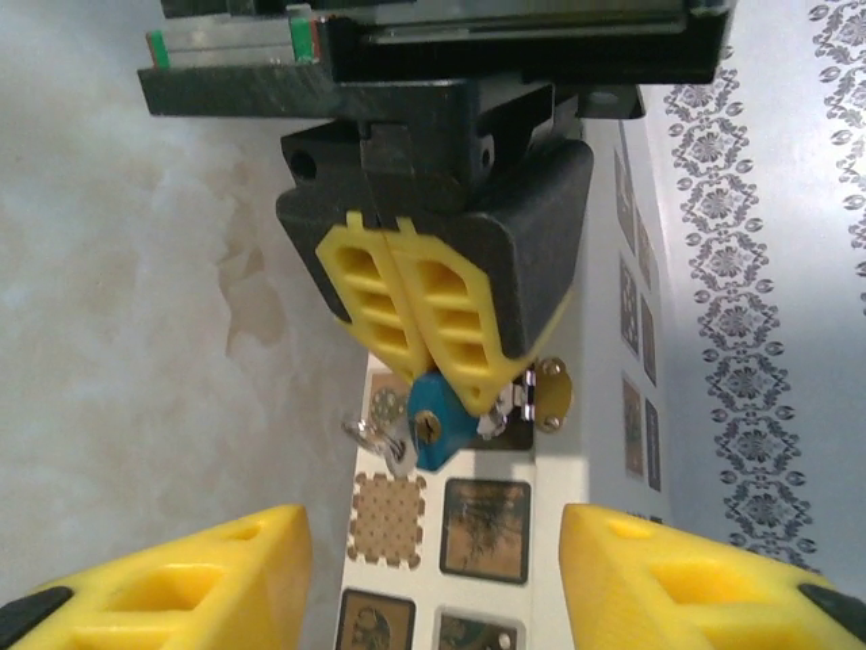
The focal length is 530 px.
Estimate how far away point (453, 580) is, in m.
0.15
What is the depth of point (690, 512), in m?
0.54
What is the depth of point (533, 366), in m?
0.15
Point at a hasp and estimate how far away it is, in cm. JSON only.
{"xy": [554, 396], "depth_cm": 14.5}
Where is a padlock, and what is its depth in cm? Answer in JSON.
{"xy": [436, 431], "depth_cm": 13.2}
